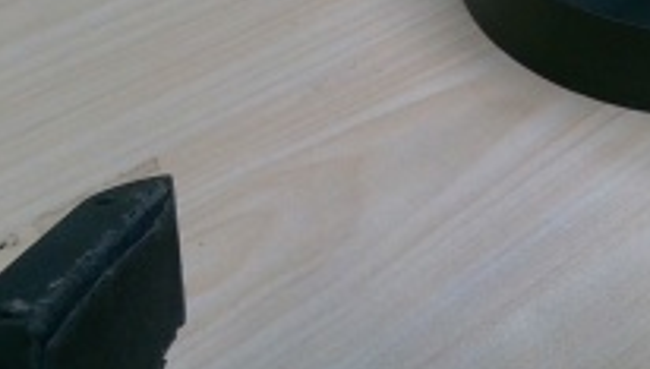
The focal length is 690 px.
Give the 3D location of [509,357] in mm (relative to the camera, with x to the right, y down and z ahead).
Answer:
(44, 41, 160)

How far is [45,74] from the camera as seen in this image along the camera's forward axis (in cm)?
25.4

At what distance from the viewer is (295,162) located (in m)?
0.21

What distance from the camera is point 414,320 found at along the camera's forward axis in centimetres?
17.1

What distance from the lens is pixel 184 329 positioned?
18.2cm

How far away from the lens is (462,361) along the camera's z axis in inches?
6.39

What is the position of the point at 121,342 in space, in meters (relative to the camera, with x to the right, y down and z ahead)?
(-0.023, 0.018, 0.083)

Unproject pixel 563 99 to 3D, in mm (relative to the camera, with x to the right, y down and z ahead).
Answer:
(72, -26, 201)

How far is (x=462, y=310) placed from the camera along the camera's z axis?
0.17 metres

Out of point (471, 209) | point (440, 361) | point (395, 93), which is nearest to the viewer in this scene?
point (440, 361)

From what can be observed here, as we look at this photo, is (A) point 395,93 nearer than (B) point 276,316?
No

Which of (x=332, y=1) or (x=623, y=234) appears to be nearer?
(x=623, y=234)

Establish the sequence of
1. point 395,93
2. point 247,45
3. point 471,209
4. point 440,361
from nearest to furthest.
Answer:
point 440,361
point 471,209
point 395,93
point 247,45

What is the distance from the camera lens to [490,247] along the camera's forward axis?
0.18m

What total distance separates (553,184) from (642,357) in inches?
2.06

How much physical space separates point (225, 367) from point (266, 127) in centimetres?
7.7

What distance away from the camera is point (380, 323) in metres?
0.17

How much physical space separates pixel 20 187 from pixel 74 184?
1.8 centimetres

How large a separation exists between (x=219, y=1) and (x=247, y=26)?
0.02 metres

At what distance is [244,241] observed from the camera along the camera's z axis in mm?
195

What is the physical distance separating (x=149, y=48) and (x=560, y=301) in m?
0.17

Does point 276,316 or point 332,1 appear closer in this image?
point 276,316
